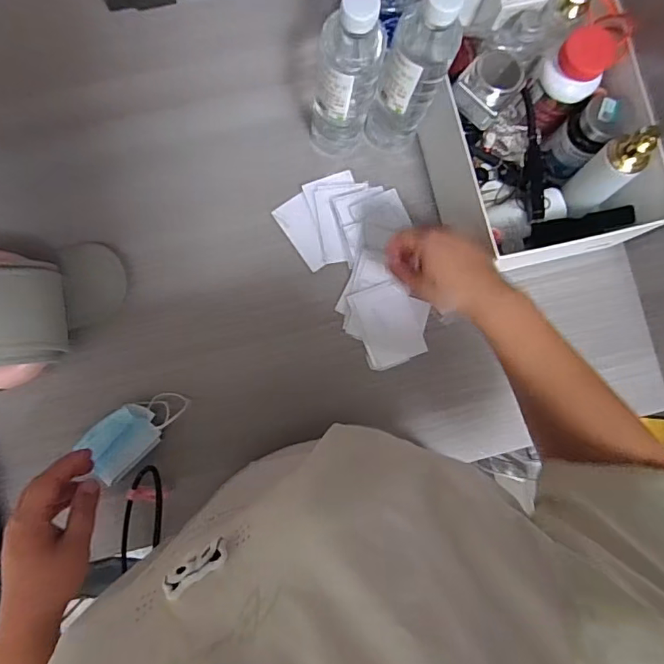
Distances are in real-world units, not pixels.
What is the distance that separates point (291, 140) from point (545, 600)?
1.786 ft

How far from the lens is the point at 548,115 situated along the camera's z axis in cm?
59.4

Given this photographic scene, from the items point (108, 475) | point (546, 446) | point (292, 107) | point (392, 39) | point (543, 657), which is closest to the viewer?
point (543, 657)

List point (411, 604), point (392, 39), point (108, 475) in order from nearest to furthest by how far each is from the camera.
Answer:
point (411, 604) → point (392, 39) → point (108, 475)

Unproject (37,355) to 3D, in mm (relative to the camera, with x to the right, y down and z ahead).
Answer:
(-321, 26, 532)

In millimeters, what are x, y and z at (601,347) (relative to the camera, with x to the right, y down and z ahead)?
(348, 20, 666)

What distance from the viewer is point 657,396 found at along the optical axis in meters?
0.638

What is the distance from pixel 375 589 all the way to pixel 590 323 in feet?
1.825

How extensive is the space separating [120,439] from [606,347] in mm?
608

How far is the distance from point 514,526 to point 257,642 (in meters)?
0.139

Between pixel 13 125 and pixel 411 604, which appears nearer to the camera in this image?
pixel 411 604

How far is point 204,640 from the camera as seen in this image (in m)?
0.246

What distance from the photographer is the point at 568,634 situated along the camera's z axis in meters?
0.196

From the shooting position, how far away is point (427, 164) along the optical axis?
24.91 inches

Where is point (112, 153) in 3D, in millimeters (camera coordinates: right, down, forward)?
(-260, -210, 590)

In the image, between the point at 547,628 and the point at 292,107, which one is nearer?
the point at 547,628

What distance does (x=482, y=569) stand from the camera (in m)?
0.229

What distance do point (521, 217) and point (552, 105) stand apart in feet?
0.414

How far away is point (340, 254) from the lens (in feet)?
2.006

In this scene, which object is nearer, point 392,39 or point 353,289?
point 392,39

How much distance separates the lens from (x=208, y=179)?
1.930 feet

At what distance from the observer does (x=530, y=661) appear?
0.633ft

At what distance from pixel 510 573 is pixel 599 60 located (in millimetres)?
547
